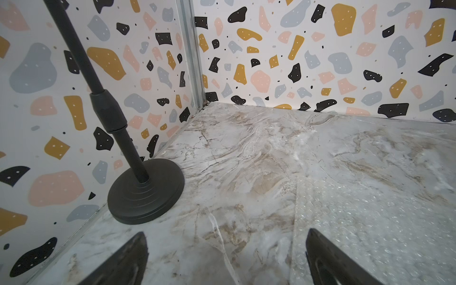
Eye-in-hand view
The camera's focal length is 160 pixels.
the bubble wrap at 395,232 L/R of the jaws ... Right.
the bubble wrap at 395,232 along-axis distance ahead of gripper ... 6 centimetres.
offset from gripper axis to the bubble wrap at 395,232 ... 20 centimetres to the right, 8 centimetres down.
